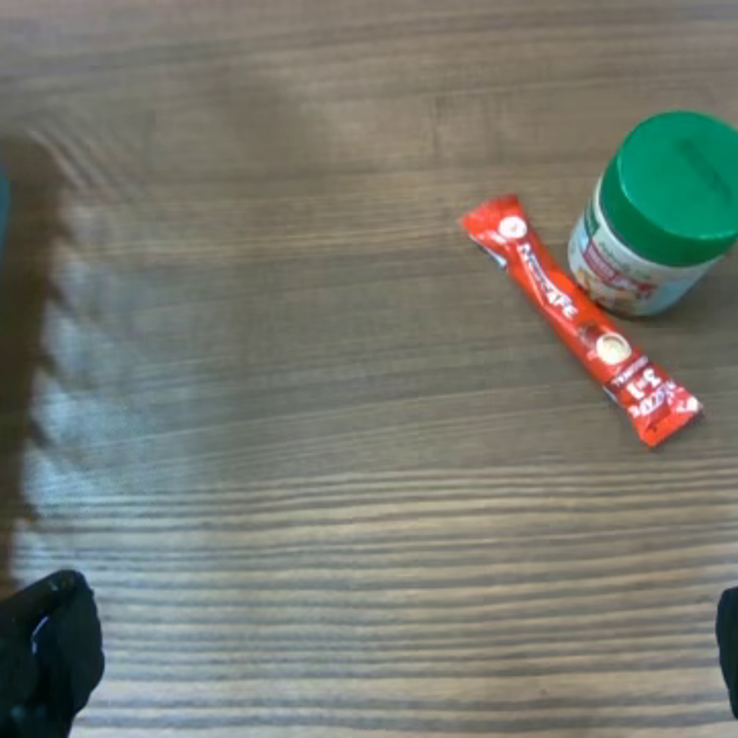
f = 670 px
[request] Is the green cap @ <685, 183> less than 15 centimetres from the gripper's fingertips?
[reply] no
